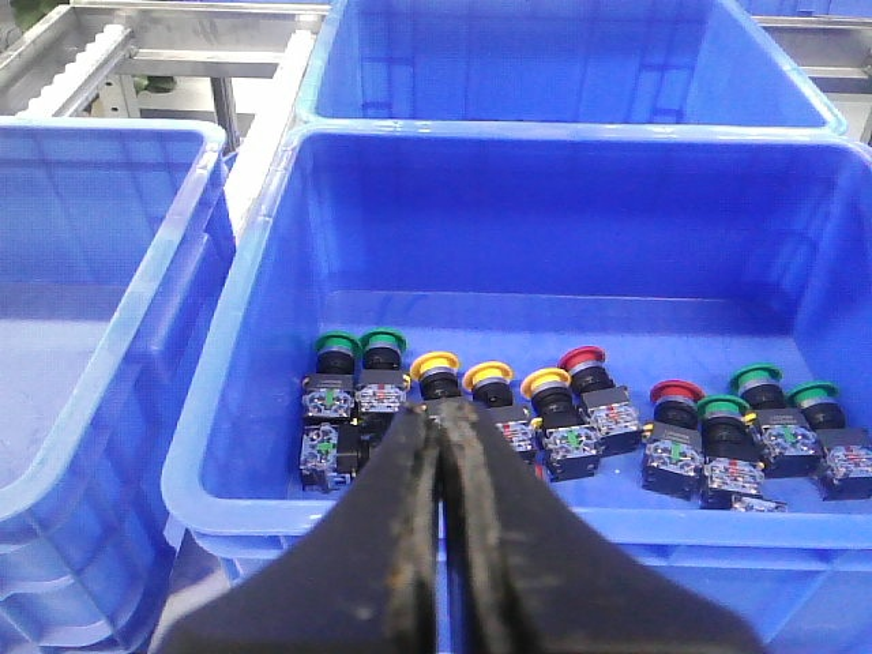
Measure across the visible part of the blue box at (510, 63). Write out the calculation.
True span ≈ 43.1 cm
Edges: (311, 62), (798, 66)
Span in the image = √((798 - 311)² + (66 - 62)²) = 487 px
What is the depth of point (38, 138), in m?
0.496
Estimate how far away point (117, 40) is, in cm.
102.0
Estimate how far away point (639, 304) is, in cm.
59.3
